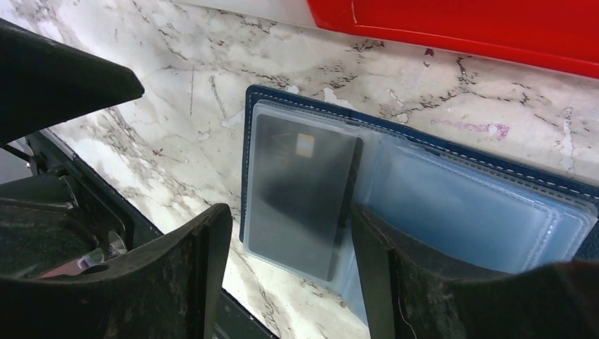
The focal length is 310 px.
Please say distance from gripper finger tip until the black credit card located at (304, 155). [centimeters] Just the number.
2.7
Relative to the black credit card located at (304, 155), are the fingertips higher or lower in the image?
lower
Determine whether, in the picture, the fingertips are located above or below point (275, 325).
above
